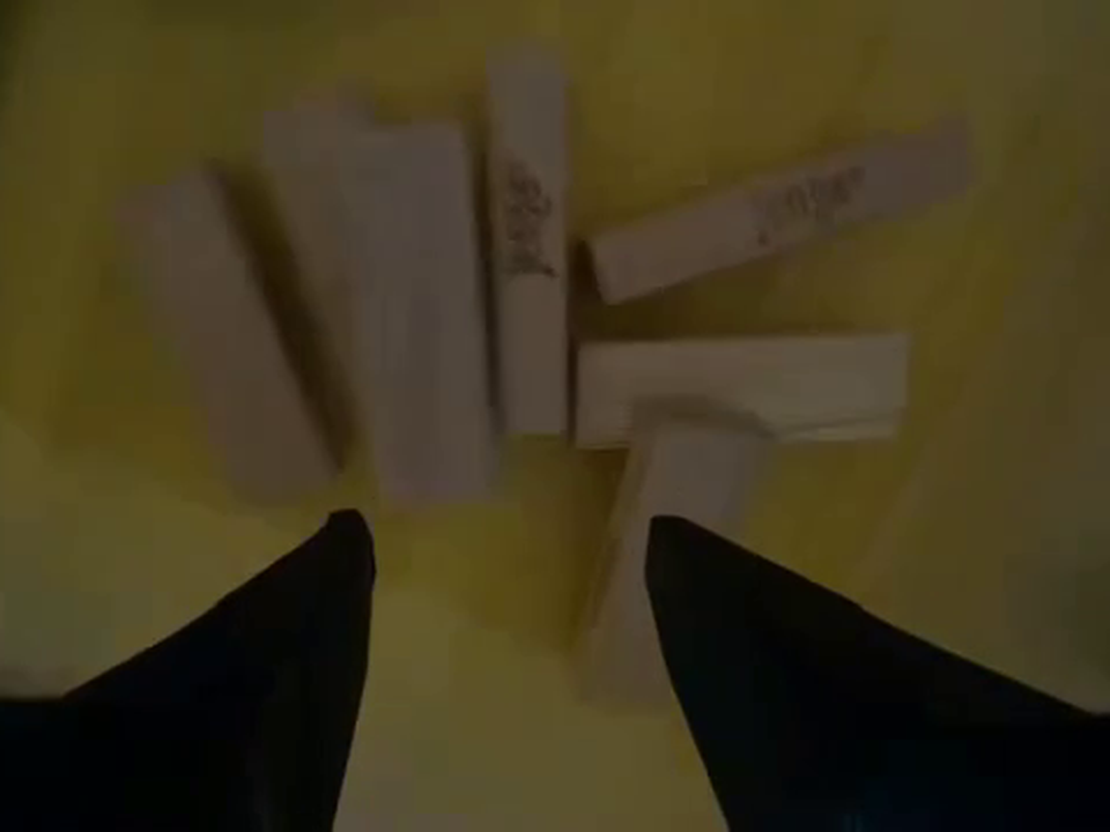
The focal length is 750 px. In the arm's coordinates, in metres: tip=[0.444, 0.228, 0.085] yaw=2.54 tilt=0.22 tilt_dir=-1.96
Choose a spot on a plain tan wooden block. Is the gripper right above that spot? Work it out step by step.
Plain tan wooden block: pixel (889, 176)
Going straight down, the gripper lands at: (510, 458)
Error right in the picture ~ 0.075 m
Error up in the picture ~ 0.062 m
Picture right, in the arm's axes = (cos(yaw), sin(yaw)) = (cos(2.54), sin(2.54)) = (-0.824, 0.566)
Picture up, in the arm's axes = (-sin(yaw), cos(yaw)) = (-0.566, -0.824)
Move = error right * picture right + error up * picture up = 0.075 * (-0.824, 0.566) + 0.062 * (-0.566, -0.824) = (-0.097, -0.009) m
Target = tip + move = (0.444, 0.228) + (-0.097, -0.009) = (0.347, 0.219) m
Distance to move = sqrt((-0.097)**2 + (-0.009)**2) = 0.097 m
Lined up (within 0.02 m)? 0.097 >= 0.02, so no
